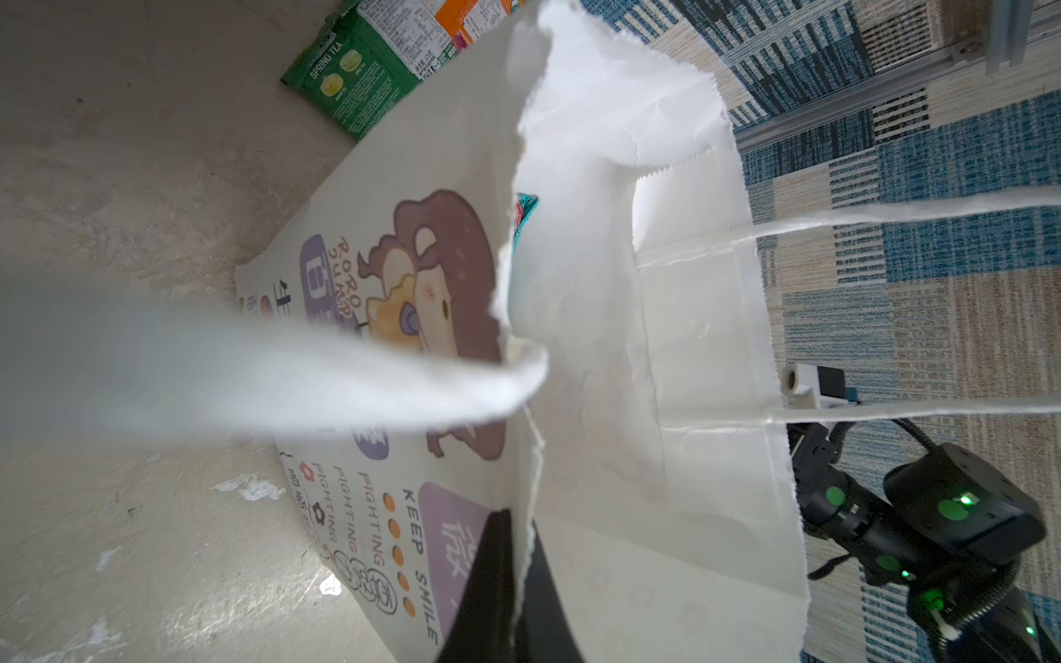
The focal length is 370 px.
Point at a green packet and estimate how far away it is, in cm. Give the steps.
Position in the image: (348, 72)
Opposite edges: (318, 106), (383, 39)
Span in the image = √((383 − 318)² + (106 − 39)²) = 93 px
True span ≈ 7.4 cm
Depth = focal length × true span ÷ span in the image = 370 × 7.4 ÷ 93 = 29.4 cm
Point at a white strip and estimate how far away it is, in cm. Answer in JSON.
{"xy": [727, 238], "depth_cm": 18.6}
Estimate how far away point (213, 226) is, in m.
0.252
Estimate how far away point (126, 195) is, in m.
0.226
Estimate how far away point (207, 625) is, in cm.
23.8
